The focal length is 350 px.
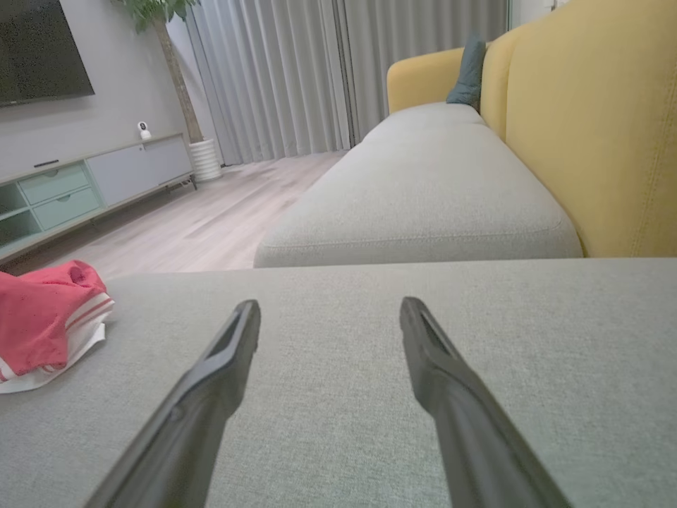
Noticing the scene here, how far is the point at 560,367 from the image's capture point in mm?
218

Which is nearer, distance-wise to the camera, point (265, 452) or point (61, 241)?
point (265, 452)

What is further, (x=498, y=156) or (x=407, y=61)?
(x=407, y=61)

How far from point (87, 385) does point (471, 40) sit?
2.477 meters

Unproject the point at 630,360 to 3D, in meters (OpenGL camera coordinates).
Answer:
(0.184, -0.067, -0.216)

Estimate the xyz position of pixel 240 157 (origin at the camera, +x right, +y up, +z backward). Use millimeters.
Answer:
(-1150, 1127, -4135)

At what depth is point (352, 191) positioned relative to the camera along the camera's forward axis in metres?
0.747

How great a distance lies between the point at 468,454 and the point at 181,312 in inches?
14.53

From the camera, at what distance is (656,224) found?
43.2 cm

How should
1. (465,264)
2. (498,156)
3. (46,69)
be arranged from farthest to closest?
(46,69)
(498,156)
(465,264)

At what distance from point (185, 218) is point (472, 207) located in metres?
2.118

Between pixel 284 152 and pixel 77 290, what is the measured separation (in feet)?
12.583

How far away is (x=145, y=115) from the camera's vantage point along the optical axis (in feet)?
10.124

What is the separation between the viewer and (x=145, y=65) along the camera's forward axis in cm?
310.3

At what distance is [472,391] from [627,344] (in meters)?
0.227

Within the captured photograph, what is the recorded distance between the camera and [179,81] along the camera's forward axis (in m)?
3.192

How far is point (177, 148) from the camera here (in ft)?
9.654

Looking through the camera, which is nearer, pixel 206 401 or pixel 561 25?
pixel 206 401

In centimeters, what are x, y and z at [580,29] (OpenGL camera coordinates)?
(41.1, 38.2, -61.8)

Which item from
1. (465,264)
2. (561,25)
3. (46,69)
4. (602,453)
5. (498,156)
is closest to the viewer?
(602,453)

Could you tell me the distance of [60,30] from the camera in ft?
7.526

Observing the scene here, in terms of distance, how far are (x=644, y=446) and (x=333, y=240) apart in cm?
48.8

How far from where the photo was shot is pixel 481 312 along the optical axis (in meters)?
0.284
